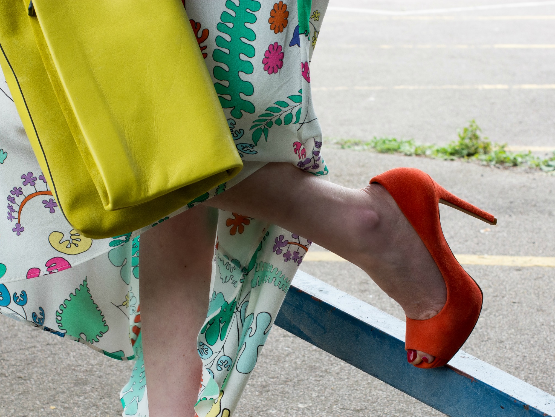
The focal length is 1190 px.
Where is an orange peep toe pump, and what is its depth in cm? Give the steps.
Pixel: (454, 274)
Edges: (418, 169), (454, 355)
Apparent size = √((454 - 418)² + (355 - 169)²) = 189 px
Actual size ≈ 19.0 cm
Distance from the camera = focal length × actual size / apparent size = 1190 × 19.0 / 189 = 119.6 cm
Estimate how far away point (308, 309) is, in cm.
130.7
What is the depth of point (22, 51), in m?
1.021
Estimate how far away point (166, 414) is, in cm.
121.8
